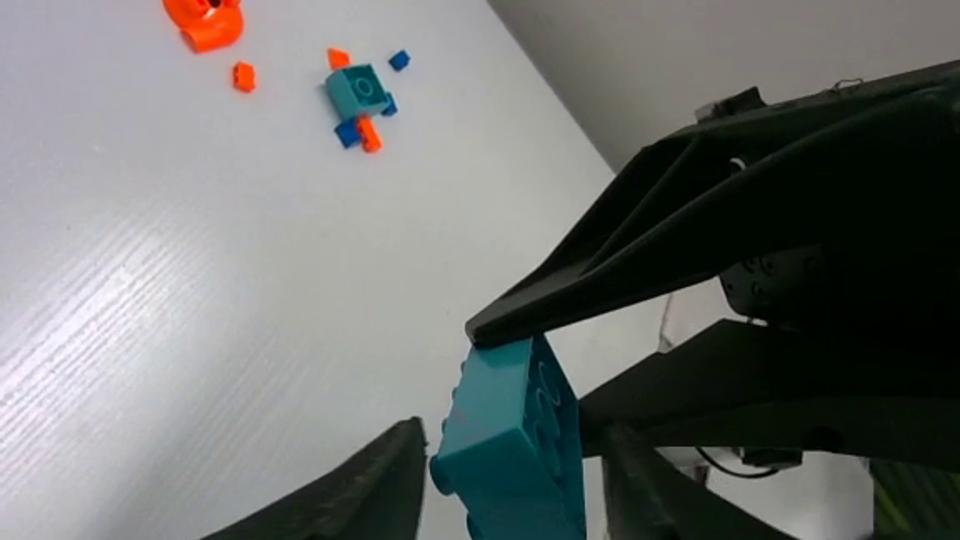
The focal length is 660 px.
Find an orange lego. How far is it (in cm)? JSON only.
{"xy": [202, 4], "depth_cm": 39.1}
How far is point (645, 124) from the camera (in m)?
0.756
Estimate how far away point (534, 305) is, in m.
0.162
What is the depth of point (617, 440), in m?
0.128
